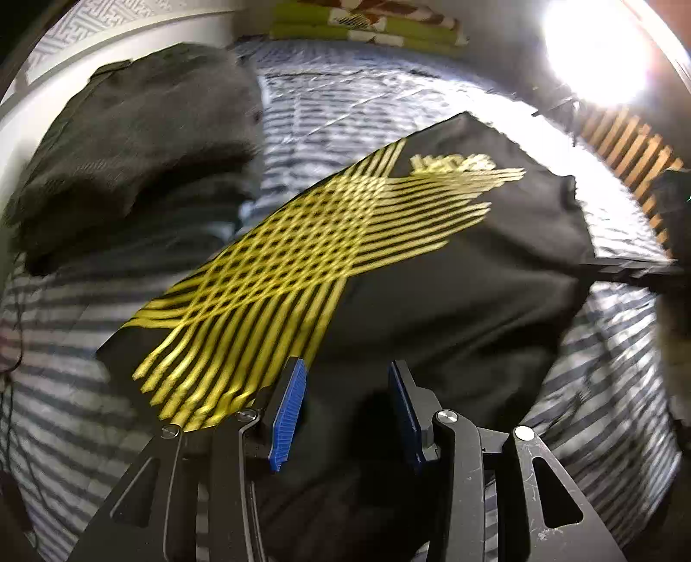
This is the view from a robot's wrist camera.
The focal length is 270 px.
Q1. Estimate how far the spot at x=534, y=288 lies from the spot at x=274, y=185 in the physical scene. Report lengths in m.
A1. about 0.225 m

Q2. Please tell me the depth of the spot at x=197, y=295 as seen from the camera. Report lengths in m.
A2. about 0.141 m

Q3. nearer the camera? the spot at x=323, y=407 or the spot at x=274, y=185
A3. the spot at x=323, y=407

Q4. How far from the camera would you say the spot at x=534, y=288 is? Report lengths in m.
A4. about 0.171 m

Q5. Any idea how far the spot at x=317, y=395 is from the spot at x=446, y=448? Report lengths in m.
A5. about 0.072 m

